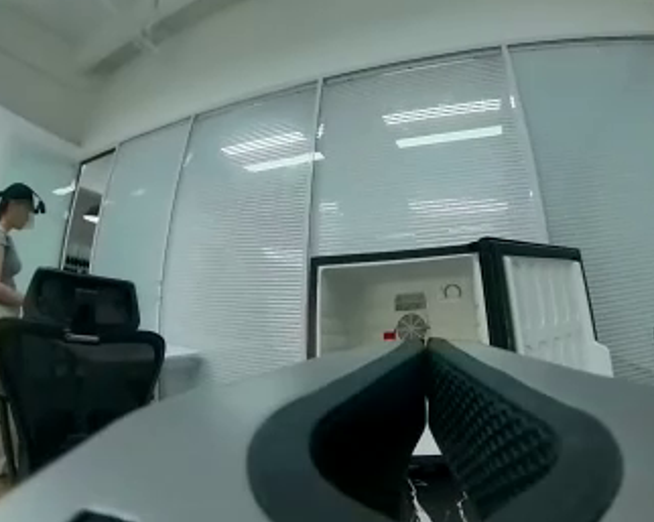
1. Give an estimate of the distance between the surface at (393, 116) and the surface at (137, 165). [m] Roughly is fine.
2.15m
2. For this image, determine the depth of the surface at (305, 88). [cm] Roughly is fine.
168cm
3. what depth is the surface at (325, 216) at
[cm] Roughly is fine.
151cm
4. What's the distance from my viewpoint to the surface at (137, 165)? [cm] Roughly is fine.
240cm
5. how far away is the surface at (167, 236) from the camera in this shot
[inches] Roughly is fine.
81in
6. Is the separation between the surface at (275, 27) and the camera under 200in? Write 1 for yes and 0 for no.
1
